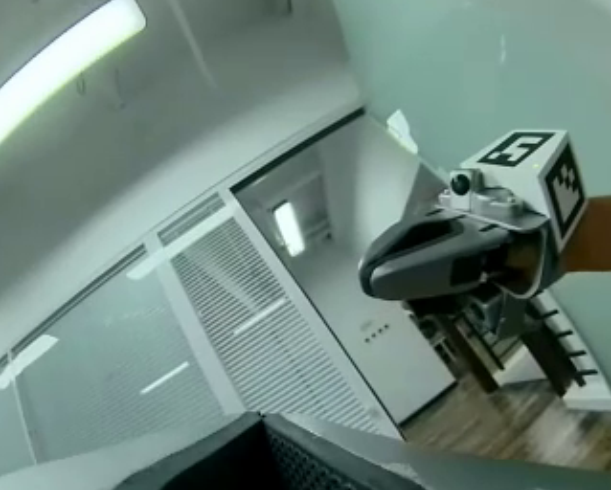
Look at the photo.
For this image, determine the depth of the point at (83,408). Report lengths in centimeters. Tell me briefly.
Measured from the camera, the point at (83,408) is 110 centimeters away.

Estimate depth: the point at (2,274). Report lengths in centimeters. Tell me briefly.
The point at (2,274) has a depth from the camera of 148 centimeters.

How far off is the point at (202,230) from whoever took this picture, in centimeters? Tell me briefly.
The point at (202,230) is at a depth of 148 centimeters.

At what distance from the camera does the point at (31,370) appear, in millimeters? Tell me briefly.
Measured from the camera, the point at (31,370) is 1192 millimeters away.

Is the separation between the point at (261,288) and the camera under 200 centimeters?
Yep

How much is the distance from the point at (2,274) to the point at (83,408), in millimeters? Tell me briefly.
The point at (2,274) and the point at (83,408) are 1383 millimeters apart.

